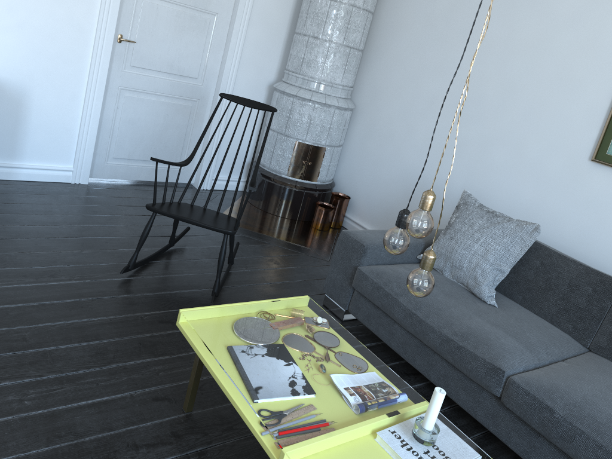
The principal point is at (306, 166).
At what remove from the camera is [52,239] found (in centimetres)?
303

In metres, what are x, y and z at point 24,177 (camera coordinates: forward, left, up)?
(3.75, 2.01, -0.07)

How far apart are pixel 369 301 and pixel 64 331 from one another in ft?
4.88

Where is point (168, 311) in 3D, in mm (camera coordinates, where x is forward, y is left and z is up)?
(2617, 685, -720)

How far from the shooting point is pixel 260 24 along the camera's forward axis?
176 inches

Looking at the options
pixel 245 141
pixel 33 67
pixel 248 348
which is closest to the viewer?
pixel 33 67

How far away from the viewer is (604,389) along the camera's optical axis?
218 centimetres

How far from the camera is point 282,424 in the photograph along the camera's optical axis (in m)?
10.2

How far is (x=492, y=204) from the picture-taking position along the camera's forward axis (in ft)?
11.7

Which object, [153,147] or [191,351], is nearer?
[191,351]

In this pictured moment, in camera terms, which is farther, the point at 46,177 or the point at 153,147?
the point at 153,147

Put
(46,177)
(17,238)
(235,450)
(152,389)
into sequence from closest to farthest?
(235,450) → (152,389) → (17,238) → (46,177)

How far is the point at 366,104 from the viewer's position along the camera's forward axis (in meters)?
4.57

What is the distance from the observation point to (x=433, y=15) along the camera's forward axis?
13.3ft

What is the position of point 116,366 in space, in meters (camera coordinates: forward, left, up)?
(2.13, 0.77, -0.81)

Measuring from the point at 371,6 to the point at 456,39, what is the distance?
2.62 ft

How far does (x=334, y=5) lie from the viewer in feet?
13.6

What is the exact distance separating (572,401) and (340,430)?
4237mm

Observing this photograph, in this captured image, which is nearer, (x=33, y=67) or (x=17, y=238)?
(x=17, y=238)

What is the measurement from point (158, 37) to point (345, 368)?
9.24 metres

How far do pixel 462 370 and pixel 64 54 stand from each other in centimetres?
320

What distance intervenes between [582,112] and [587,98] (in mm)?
84

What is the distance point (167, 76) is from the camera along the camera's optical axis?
420 cm
